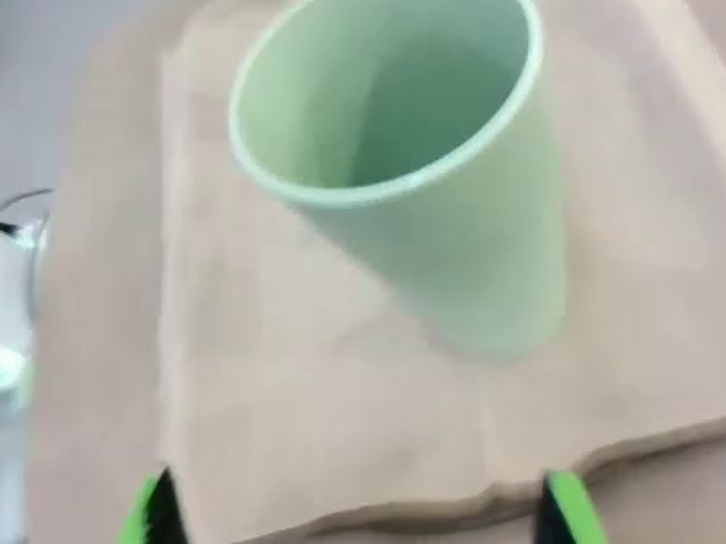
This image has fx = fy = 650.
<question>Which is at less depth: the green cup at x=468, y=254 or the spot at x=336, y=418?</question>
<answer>the green cup at x=468, y=254</answer>
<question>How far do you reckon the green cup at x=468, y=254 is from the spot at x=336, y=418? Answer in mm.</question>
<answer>138 mm</answer>
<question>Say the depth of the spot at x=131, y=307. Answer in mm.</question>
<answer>393 mm</answer>
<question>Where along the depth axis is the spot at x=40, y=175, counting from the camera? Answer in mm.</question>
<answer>2100 mm</answer>
